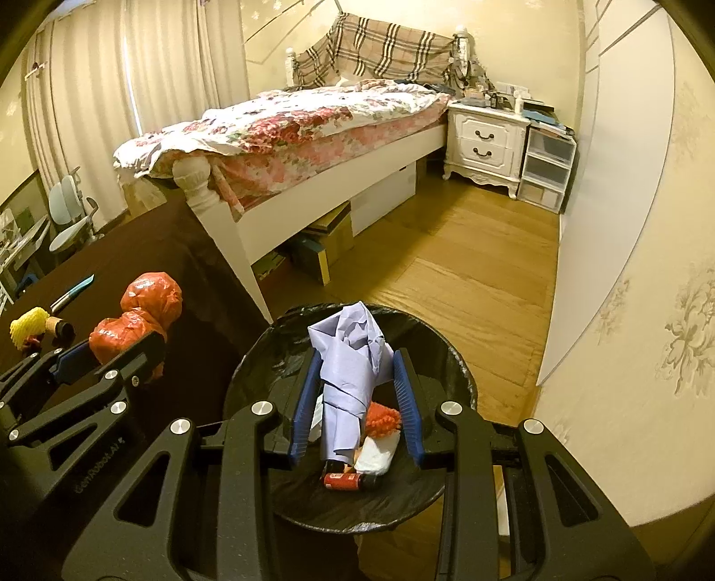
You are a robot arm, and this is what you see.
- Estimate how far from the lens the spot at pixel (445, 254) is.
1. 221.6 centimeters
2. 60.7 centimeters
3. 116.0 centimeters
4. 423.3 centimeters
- 3
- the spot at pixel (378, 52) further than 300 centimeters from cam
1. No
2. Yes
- 1
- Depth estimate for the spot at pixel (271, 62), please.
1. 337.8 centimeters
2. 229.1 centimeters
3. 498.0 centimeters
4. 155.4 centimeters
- 2
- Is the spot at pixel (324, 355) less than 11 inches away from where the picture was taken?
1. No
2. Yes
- 2
